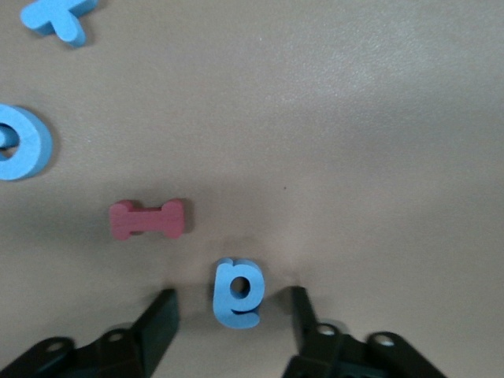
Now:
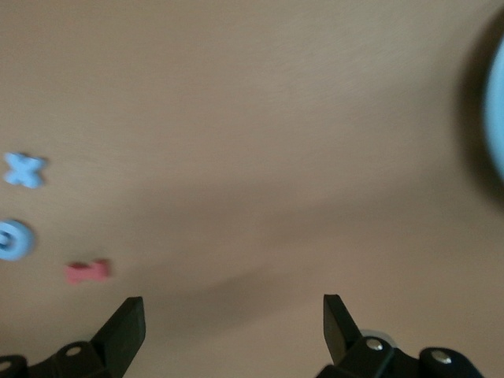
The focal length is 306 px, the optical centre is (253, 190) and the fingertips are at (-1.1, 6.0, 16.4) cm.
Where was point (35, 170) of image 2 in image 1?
[81, 10]
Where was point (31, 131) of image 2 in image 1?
out of view
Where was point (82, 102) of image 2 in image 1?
out of view
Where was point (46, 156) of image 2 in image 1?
out of view
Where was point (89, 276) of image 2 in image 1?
[154, 225]
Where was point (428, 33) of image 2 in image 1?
out of view
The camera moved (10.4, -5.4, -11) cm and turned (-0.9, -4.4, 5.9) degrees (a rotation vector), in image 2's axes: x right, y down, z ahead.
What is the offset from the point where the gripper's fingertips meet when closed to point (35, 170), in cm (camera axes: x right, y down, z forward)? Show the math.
In image 1: (81, 10)
Lens distortion: small
Corrected for the turn = (81, 10) rotated by (0.9, 4.4, -5.9) degrees = (92, 28)
Parallax in y = 28 - 170 = -142 px
Pixels from centre = 28 - 190 = -162 px
Depth = (focal length * move down - pixels from centre * move ahead) / parallax = (306 * (-5.4) - (-162) * (-11)) / (-142) = (-1652.4 - 1782) / (-142) = -3434.4 / (-142) = 24.2 cm
Right of the camera ≈ -17.5 cm
Down from the camera ≈ -1.6 cm
Offset = (right, down, depth) - fingertips = (-17.5, -1.6, 24.2) - (-1.1, 6.0, 16.4) = (-16.4, -7.6, 7.8) cm
Is that point where the fingertips would close? no
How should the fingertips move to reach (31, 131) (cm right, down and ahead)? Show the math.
In image 1: out of view, so can't triangulate
Depth by eye ≈ 23.7 cm
Right of the camera ≈ -17.4 cm
Down from the camera ≈ -4.6 cm
Offset = (right, down, depth) - fingertips = (-17.4, -4.6, 23.7) - (-1.1, 6.0, 16.4) = (-16.3, -10.6, 7.3) cm
Is that point where the fingertips would close? no
